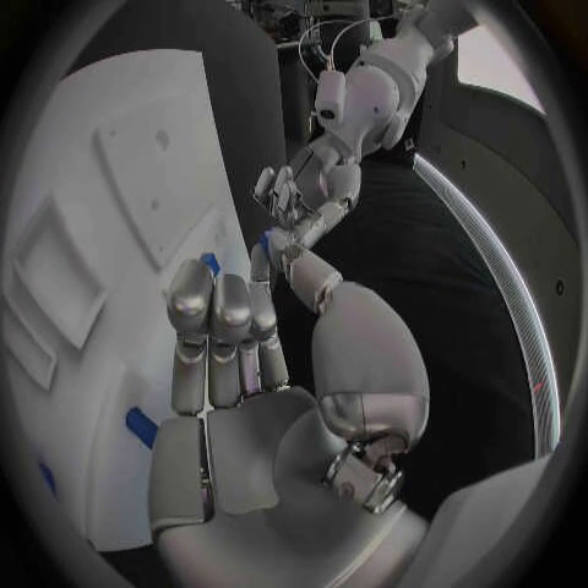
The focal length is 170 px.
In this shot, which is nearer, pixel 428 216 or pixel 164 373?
pixel 164 373

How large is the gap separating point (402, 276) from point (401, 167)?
7.525 feet

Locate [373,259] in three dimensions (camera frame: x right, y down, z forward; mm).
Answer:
(559, -184, 1017)

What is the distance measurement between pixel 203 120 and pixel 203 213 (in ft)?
0.329

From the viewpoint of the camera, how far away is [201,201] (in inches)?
6.78

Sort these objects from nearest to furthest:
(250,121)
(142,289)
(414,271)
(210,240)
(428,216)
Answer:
1. (142,289)
2. (210,240)
3. (250,121)
4. (414,271)
5. (428,216)

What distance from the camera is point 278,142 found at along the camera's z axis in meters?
0.462

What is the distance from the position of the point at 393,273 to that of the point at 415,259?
27.1cm

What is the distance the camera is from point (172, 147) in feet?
0.371

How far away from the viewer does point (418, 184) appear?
171.2 cm

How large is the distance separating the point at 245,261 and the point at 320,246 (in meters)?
0.877

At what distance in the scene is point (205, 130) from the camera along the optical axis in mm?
153

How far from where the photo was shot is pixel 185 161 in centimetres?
13.5

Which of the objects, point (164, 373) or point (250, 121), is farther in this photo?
point (250, 121)

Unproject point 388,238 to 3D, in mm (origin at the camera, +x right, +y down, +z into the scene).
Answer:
(769, -342, 1118)

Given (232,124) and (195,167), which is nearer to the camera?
(195,167)

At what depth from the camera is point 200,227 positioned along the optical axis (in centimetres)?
17.6

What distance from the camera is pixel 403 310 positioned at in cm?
79.2

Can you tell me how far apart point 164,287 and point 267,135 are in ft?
1.343

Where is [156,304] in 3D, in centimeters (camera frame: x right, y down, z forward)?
(-12.8, 0.9, 12.7)

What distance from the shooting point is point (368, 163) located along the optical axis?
208.2 centimetres

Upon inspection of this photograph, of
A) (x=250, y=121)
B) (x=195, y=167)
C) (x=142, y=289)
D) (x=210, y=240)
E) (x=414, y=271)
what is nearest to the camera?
(x=142, y=289)

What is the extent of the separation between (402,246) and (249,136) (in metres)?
1.223
